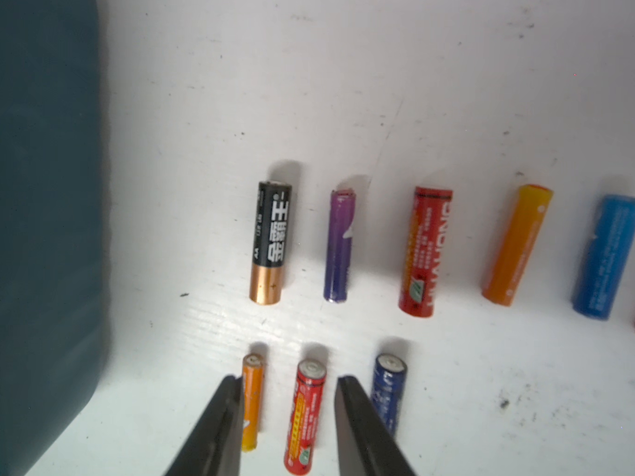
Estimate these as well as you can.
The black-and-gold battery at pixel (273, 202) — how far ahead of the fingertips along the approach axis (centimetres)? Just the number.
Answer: 5
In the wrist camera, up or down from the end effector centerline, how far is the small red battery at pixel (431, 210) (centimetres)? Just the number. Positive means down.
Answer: -4
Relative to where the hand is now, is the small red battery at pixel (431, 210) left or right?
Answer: right
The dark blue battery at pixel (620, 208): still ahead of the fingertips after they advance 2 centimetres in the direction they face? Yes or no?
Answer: Yes.
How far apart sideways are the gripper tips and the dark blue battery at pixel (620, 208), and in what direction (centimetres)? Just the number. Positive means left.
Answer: -12
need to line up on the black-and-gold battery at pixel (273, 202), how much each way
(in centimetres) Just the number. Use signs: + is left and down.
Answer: (0, -4)
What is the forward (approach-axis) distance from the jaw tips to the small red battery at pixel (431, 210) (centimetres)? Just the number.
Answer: 4
